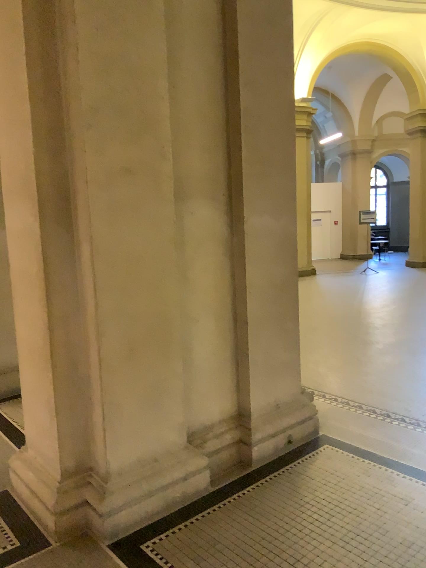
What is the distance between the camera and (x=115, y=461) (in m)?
2.50

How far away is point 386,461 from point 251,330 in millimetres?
1227

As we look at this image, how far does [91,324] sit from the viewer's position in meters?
2.44

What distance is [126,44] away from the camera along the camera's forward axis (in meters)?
2.41

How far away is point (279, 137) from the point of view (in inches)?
124

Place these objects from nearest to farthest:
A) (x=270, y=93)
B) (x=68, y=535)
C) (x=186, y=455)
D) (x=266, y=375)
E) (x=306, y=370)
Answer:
1. (x=68, y=535)
2. (x=186, y=455)
3. (x=270, y=93)
4. (x=266, y=375)
5. (x=306, y=370)

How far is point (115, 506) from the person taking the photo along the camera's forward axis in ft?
8.02

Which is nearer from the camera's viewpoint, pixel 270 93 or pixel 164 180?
pixel 164 180

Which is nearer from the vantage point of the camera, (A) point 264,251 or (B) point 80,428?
(B) point 80,428

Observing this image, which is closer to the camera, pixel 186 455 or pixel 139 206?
pixel 139 206

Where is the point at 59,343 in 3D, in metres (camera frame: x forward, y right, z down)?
(2.47, -0.80, 0.35)

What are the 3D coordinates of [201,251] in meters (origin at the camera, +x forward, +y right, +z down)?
(2.96, -0.06, -0.17)

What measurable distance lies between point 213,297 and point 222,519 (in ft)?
4.20

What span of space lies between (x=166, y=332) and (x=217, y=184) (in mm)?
1010

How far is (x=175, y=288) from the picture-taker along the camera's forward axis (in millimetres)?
2793

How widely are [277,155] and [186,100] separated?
0.72 meters

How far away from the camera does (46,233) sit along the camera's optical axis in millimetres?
2424

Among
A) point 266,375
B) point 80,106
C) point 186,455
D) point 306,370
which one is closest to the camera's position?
point 80,106

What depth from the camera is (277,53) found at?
3070mm

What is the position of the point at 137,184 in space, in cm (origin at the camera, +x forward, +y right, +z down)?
(250, -39, -50)

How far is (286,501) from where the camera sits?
2682 millimetres

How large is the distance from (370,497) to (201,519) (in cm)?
97

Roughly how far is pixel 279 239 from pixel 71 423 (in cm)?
176
